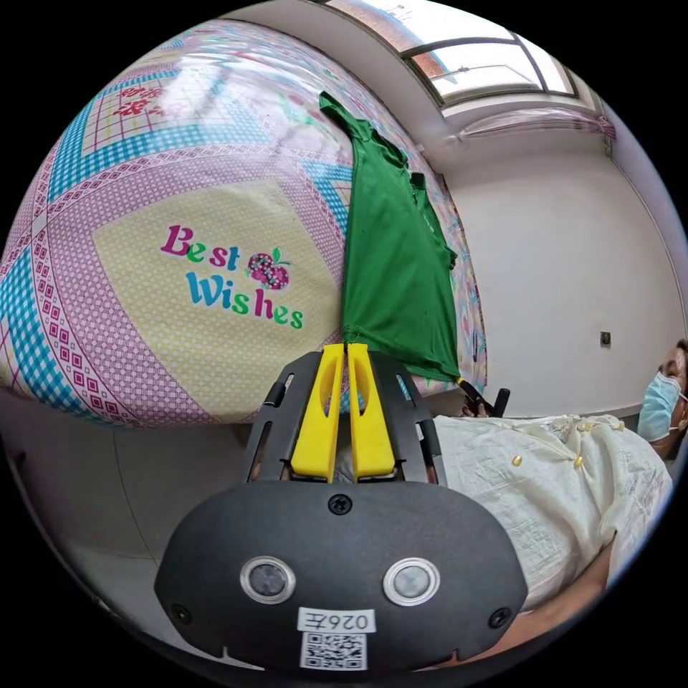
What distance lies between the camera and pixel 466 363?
831 millimetres

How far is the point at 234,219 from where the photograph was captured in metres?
0.130

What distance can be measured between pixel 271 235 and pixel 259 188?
55 mm

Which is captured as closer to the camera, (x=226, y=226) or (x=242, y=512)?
(x=242, y=512)

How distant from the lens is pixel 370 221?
0.925 feet

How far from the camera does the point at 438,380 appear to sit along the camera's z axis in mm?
463

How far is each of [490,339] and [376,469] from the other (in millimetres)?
1592

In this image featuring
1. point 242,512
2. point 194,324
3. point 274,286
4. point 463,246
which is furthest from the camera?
point 463,246

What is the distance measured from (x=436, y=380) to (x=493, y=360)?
116.2 centimetres

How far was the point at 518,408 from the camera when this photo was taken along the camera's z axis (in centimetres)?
107.8

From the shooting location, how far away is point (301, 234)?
0.592 ft

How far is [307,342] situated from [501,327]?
5.102ft

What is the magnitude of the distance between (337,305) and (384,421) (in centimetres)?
16.1

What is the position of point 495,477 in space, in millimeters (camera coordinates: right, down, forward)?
(175, 148, 167)

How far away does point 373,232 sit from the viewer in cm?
29.1

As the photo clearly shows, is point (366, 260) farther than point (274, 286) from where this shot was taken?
Yes

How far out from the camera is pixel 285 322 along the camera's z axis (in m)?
0.165

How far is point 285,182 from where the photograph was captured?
16.6cm

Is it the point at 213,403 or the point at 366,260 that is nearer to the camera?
the point at 213,403

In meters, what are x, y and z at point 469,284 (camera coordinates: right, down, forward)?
(0.936, -0.494, 1.306)

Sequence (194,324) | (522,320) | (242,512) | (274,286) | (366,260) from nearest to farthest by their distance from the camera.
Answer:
(242,512) → (194,324) → (274,286) → (366,260) → (522,320)

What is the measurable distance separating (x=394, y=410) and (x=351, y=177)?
359 mm

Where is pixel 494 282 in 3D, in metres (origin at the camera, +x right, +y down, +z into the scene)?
(1.133, -0.513, 1.233)
